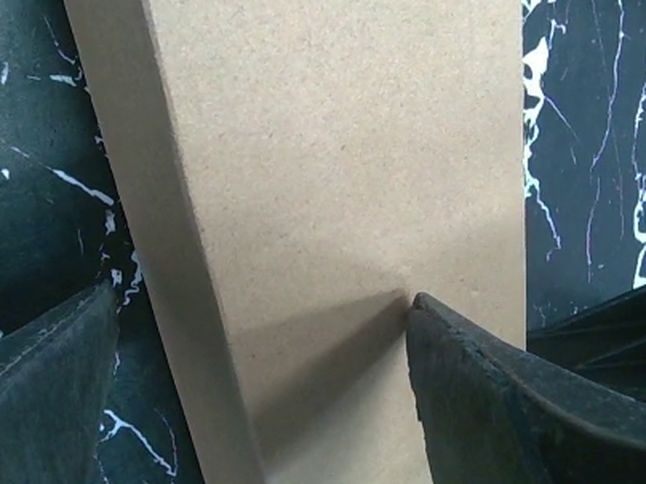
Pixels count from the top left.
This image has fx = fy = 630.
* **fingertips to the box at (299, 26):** 66 mm
